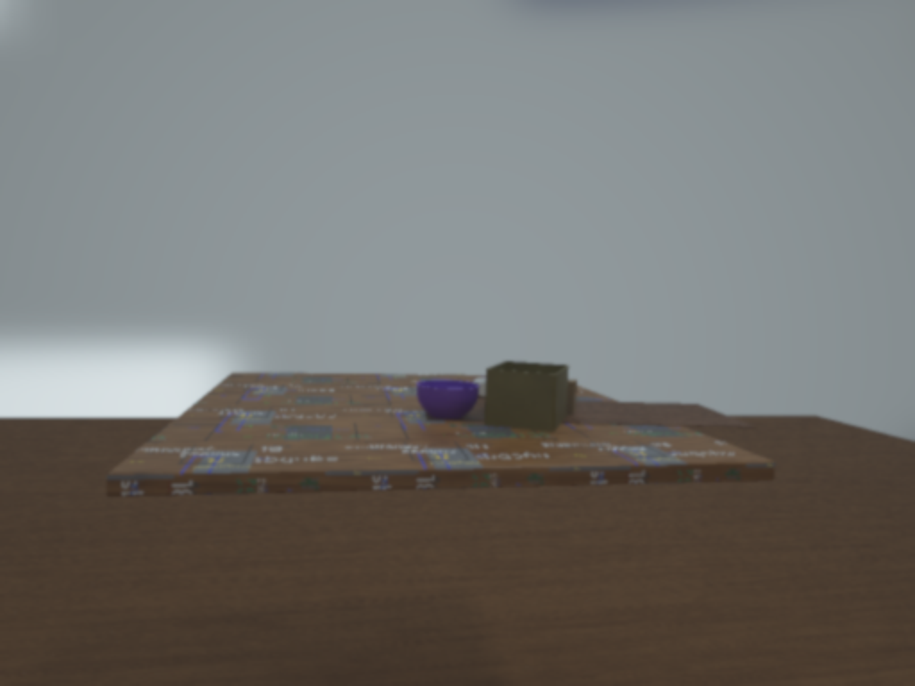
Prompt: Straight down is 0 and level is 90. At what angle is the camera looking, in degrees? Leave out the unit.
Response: 86

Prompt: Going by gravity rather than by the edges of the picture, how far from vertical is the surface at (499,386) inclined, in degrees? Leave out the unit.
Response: 0

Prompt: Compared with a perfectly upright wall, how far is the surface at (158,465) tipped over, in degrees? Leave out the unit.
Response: 89

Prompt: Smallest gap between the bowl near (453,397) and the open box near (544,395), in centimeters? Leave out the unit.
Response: 2.3

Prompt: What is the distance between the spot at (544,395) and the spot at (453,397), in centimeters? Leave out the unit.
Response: 15.6

